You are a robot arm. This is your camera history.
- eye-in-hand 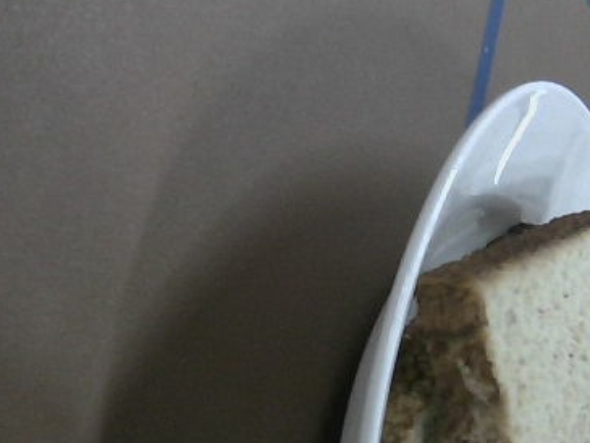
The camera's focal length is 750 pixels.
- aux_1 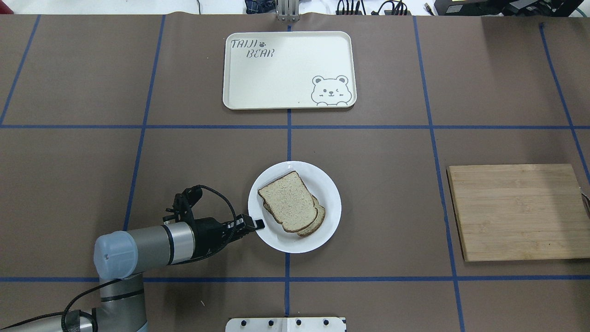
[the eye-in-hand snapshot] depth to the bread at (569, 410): 187 mm.
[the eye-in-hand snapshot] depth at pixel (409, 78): 233 mm.
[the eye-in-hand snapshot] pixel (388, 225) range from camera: 223 mm.
